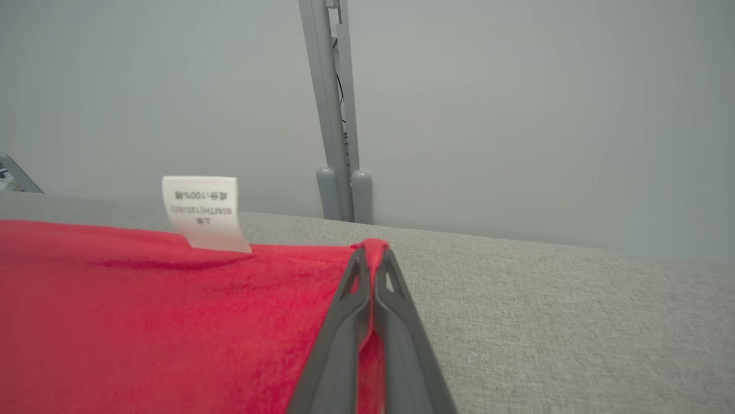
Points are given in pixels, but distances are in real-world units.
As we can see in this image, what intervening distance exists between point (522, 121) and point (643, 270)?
28.8 centimetres

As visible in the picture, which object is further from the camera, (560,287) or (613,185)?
(613,185)

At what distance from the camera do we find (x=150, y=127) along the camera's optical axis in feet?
1.88

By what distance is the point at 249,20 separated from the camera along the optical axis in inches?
15.93

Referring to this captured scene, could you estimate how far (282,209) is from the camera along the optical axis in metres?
0.65

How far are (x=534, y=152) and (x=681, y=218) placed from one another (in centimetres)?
28.4

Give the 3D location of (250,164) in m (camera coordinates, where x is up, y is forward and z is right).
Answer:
(0.134, 0.583, -0.240)

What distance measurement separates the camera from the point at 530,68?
0.37 m

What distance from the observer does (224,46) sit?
1.433 feet

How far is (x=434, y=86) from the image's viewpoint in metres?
0.41

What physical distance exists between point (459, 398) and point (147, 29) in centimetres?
64.5

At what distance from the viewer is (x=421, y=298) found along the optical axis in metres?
0.18

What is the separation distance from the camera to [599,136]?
40.6cm

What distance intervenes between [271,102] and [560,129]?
45.8 centimetres

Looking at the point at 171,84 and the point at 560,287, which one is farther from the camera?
the point at 171,84

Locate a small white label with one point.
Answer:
[204,213]

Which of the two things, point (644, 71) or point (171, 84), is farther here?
point (171, 84)

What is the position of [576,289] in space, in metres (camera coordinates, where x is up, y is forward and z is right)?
(-0.040, 0.188, 0.140)
